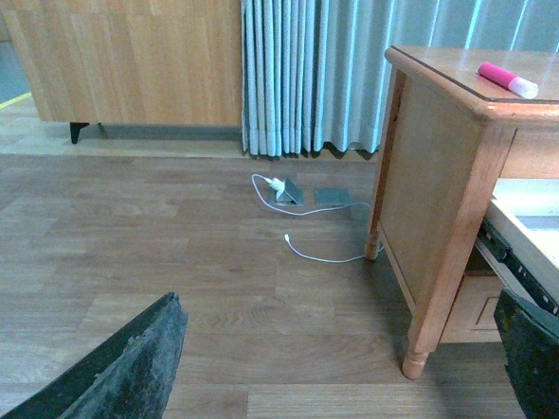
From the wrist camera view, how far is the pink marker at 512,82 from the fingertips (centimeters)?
About 43 cm
